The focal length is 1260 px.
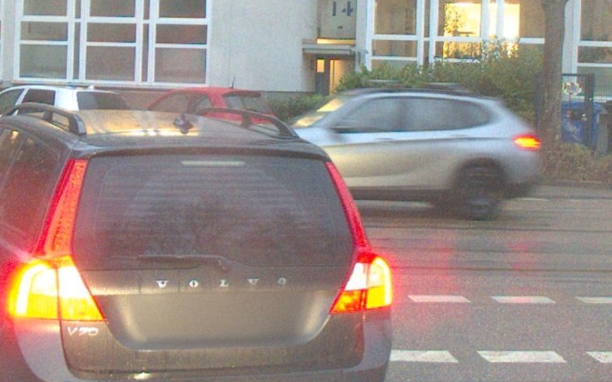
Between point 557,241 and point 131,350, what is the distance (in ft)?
30.7

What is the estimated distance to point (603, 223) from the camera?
51.4 feet

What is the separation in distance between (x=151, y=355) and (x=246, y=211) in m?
0.67

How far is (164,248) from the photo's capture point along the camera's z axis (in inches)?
197

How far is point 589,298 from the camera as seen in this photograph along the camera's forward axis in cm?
1012

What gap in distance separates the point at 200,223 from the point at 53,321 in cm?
68

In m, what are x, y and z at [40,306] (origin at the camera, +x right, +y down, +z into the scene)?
(-1.03, 0.43, 4.85)

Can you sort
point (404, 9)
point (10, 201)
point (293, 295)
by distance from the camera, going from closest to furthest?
1. point (10, 201)
2. point (293, 295)
3. point (404, 9)

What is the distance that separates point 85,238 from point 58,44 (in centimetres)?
2618

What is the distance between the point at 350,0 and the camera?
36.1m

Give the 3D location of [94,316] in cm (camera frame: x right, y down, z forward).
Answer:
(-82, 47, 491)

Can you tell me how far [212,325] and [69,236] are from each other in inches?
25.9

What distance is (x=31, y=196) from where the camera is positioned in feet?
15.8

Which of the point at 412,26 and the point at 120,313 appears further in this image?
the point at 412,26

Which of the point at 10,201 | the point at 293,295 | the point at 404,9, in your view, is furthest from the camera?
the point at 404,9

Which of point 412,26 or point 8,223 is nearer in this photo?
point 8,223

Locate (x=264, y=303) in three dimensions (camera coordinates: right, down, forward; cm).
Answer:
(-17, 43, 511)

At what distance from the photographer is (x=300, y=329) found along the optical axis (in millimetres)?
5277

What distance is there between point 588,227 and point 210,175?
10689 millimetres

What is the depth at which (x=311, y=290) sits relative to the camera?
516 centimetres

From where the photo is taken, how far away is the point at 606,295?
10.4 meters

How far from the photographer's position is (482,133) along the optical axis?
15616 mm
